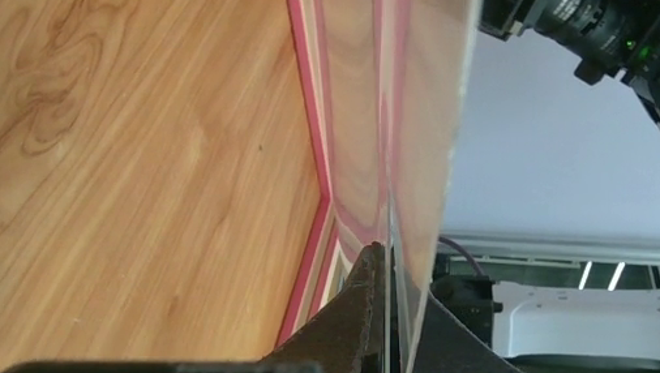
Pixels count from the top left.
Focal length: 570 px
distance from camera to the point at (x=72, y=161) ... 17 centimeters
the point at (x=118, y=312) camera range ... 20 centimeters
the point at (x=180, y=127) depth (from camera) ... 23 centimeters
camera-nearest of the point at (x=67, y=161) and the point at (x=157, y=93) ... the point at (x=67, y=161)
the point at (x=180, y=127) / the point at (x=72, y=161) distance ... 7 centimeters
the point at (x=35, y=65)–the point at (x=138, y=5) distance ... 6 centimeters
